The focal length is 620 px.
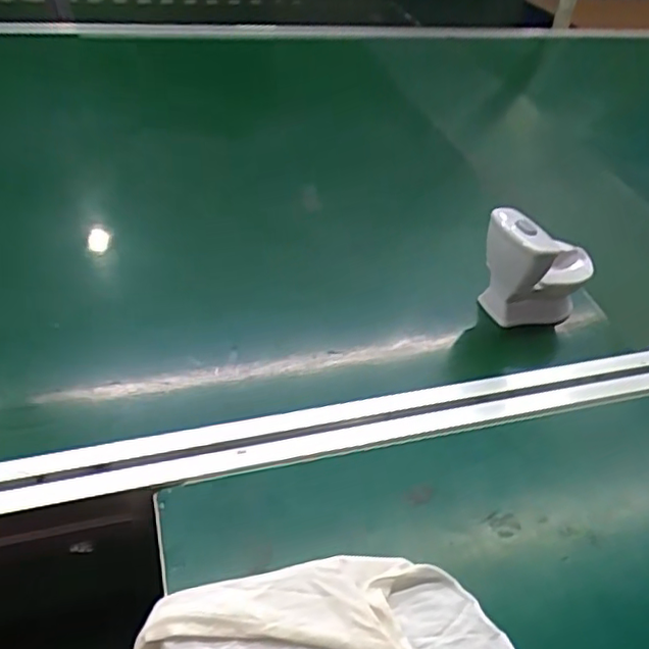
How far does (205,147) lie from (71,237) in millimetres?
203

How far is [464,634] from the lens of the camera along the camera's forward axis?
1.153ft

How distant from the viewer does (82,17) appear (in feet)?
2.881

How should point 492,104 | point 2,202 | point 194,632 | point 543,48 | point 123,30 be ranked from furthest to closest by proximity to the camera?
point 543,48 → point 492,104 → point 123,30 → point 2,202 → point 194,632

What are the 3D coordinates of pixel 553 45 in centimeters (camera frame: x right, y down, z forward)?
(42.3, -51.5, 113.6)

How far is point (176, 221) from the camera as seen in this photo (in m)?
0.821

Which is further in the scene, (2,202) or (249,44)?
(249,44)

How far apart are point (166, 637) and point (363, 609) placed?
4.29 inches

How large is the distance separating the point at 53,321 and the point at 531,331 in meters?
0.648

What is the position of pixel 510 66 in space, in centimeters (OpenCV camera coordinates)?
(32.3, -44.8, 107.0)

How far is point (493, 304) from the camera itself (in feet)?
1.790

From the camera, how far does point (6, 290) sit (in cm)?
81.9

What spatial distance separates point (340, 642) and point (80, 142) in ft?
1.889

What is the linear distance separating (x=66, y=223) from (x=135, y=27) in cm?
33.7

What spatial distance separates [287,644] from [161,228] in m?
0.601

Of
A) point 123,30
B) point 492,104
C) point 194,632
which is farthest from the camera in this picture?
point 492,104

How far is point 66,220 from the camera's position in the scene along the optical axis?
753mm

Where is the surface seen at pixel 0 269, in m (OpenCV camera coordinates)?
(-0.419, -0.071, 0.796)

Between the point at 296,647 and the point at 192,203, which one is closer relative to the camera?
the point at 296,647

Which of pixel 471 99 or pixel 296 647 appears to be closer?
pixel 296 647

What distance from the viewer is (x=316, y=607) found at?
13.72 inches

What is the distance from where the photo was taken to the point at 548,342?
0.583 meters

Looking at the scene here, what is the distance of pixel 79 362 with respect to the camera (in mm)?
947
